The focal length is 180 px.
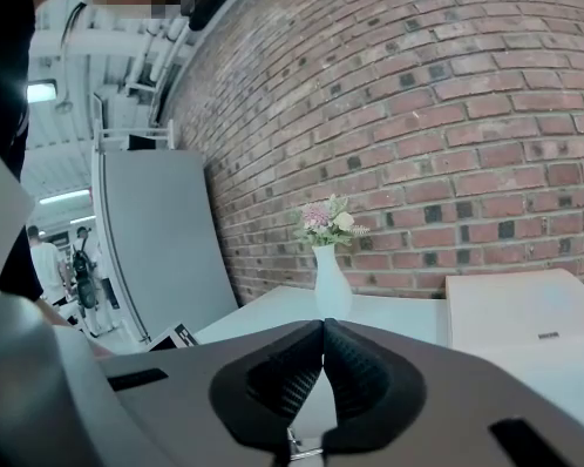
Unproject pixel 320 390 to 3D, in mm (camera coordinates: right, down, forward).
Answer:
(41, 281, 256)

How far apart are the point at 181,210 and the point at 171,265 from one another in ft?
0.926

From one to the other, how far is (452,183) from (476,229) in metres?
0.130

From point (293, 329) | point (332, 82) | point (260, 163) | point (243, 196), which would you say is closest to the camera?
point (293, 329)

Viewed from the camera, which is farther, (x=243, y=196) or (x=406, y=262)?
(x=243, y=196)

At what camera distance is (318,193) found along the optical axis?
1.883ft

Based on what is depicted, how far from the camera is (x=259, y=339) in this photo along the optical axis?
0.084m

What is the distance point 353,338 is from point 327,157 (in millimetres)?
533

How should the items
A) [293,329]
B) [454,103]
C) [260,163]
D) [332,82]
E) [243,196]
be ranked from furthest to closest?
1. [243,196]
2. [260,163]
3. [332,82]
4. [454,103]
5. [293,329]

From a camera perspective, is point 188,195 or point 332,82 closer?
point 332,82

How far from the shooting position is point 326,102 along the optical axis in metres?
0.477

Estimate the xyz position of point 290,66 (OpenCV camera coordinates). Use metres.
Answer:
(-0.031, -0.630, 0.528)

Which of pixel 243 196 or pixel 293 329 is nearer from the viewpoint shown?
pixel 293 329

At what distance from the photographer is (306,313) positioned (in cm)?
54.0

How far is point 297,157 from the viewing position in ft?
1.963

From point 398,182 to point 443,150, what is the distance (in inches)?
5.58

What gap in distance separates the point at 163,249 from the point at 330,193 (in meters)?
0.829

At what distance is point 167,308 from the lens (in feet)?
2.604

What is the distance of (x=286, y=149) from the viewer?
2.037 feet

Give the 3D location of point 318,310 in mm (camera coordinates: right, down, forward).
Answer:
(80, 248, 541)

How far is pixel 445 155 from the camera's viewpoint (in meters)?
0.307

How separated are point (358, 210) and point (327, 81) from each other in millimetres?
432

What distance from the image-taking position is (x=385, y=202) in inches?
17.14
